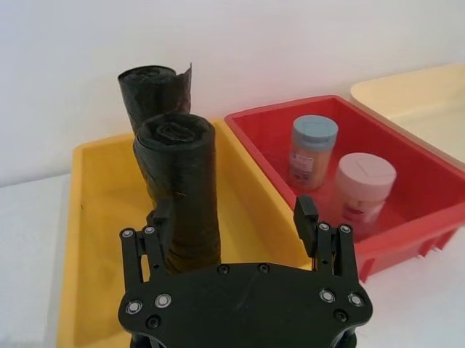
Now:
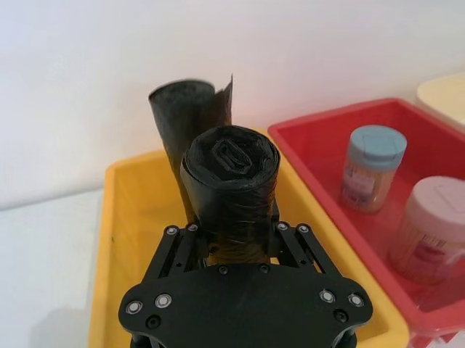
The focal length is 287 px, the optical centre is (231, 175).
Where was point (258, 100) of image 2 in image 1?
[216, 93]
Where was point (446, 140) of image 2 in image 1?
[371, 128]
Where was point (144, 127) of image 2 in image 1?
[111, 115]
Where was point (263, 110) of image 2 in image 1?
[221, 103]
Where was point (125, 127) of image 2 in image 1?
[92, 115]
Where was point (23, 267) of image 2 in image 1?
out of view
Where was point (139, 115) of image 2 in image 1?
[106, 103]
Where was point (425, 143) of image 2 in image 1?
[356, 132]
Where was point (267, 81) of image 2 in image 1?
[224, 76]
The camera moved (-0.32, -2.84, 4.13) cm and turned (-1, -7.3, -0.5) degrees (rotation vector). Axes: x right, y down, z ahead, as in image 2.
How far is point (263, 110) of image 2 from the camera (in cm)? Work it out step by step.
Same point in image 1: (221, 103)
Lens distortion: small
Without the rotation = (221, 103) rotated by (1, 7.3, 0.5) degrees = (258, 97)
Disparity in y = 97 - 110 = -13 px
Pixels from centre = 97 - 175 = -78 px
Depth = (focal length * move down - pixels from centre * move ahead) / disparity = (287 * (-2.84) - (-78) * 4.13) / (-13) = (-815.08 - (-322.14)) / (-13) = -492.94 / (-13) = 37.9 cm
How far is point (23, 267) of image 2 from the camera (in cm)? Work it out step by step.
Same point in image 1: out of view, so can't triangulate
Depth by eye ≈ 30.0 cm
